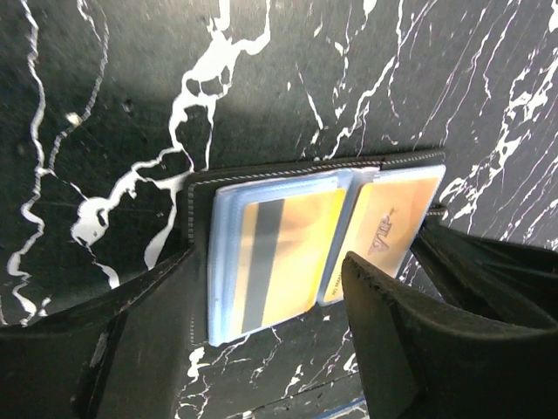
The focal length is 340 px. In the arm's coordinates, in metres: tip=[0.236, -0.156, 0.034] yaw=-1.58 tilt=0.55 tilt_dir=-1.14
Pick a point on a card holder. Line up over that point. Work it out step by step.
Card holder: at (200, 187)
Spot straight below the gripper: (260, 244)
Offset right in the picture ~ -0.020 m
Offset up in the picture ~ 0.032 m
Picture right, in the arm's axes = (cos(yaw), sin(yaw)) = (cos(-1.58), sin(-1.58)) = (-0.009, -1.000)
Picture up, in the arm's axes = (-sin(yaw), cos(yaw)) = (1.000, -0.009)
Move = offset right * picture right + offset up * picture up = -0.020 * (-0.009, -1.000) + 0.032 * (1.000, -0.009) = (0.032, 0.020) m
Target = tip + move = (0.236, -0.156) + (0.032, 0.020) = (0.268, -0.136) m
Distance to move = sqrt(0.032**2 + 0.020**2) = 0.038 m
Lined up already (within 0.02 m)? 0.038 >= 0.02, so no
